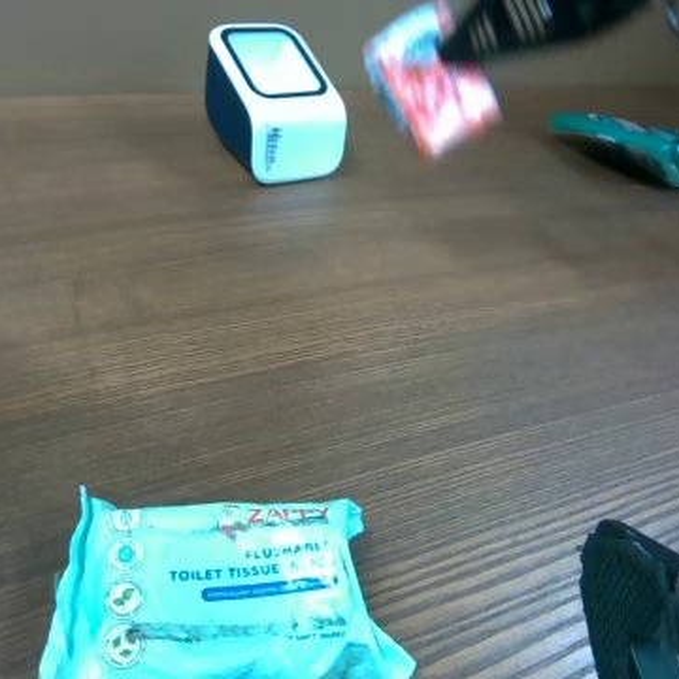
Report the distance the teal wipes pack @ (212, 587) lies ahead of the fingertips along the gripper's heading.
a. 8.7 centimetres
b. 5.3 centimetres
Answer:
a
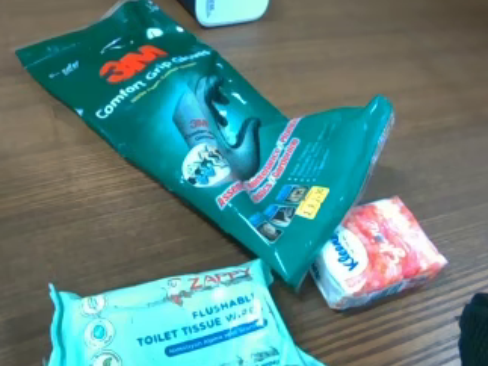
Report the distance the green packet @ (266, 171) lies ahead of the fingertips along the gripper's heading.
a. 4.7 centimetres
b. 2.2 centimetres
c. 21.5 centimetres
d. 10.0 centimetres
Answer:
c
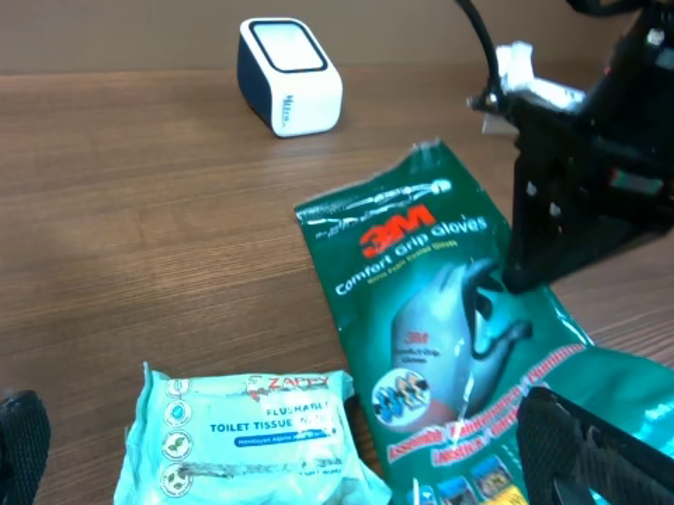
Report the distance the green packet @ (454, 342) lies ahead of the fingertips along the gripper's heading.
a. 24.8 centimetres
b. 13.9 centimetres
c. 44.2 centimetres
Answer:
b
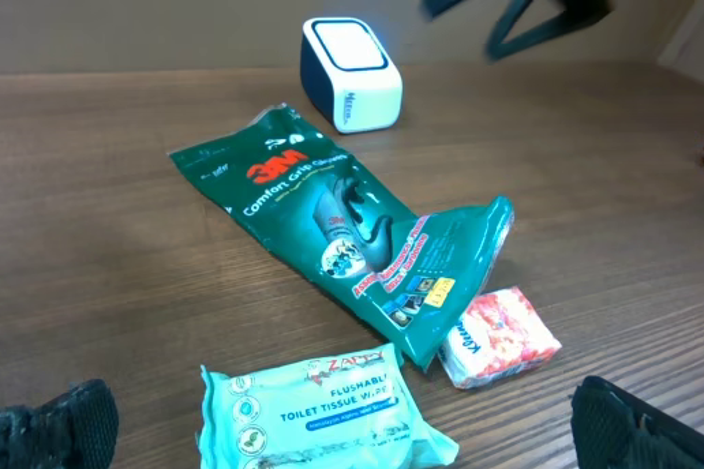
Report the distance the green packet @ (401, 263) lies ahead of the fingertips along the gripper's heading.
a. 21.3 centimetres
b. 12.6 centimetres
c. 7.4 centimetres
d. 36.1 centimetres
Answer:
a
